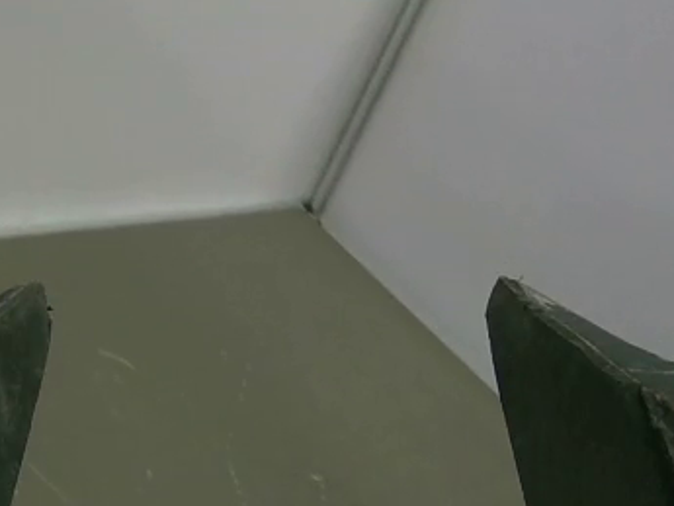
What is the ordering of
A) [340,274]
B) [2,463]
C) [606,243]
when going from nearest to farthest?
[2,463], [606,243], [340,274]

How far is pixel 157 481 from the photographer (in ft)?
2.122

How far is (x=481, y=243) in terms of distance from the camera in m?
1.045

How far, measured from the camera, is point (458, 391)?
0.942 meters

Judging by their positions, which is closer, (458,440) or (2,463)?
(2,463)

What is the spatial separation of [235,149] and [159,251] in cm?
19.7

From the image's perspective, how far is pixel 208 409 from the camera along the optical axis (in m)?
0.737

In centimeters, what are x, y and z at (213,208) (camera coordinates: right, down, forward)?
(-17.1, -6.3, 104.4)

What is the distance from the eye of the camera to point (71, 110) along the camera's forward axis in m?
0.801

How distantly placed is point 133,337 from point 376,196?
19.35 inches

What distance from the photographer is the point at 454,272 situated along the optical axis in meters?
1.078

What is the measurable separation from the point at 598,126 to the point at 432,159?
0.234 metres

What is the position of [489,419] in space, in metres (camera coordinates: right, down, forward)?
(0.175, 0.192, 0.925)

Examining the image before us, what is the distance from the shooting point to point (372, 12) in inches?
40.99

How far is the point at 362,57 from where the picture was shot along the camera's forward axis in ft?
3.571

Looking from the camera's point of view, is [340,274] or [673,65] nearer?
[673,65]

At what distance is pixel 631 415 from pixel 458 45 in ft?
3.241

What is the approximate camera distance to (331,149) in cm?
117.5

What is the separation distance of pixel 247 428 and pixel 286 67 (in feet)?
1.596

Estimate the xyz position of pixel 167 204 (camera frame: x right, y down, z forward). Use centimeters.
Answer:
(-22.5, -6.5, 98.8)

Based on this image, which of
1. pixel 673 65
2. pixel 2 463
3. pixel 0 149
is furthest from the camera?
pixel 673 65

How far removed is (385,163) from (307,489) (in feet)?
1.814

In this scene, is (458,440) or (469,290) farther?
(469,290)
